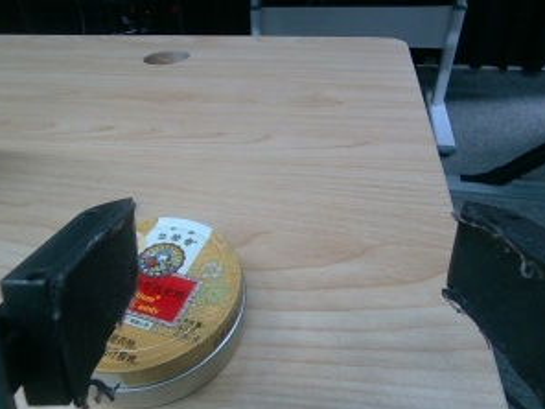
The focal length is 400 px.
> camera to the tin located at (177, 306) distance pls
[mm] Roughly is fine. Return JSON.
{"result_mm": 132}
> When you look at this picture and think about how far things are from the camera, which would you say is nearer, the spot at (70, 142) or the spot at (544, 205)? Return JSON.
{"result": "spot at (70, 142)"}
> What's the length of the vector from the tin located at (177, 306) to the spot at (126, 238) in mm? Roughly is fine. Return JSON.
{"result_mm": 51}
> whether the spot at (288, 249) is farther from the viewer than the spot at (32, 131)
Return JSON.
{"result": false}
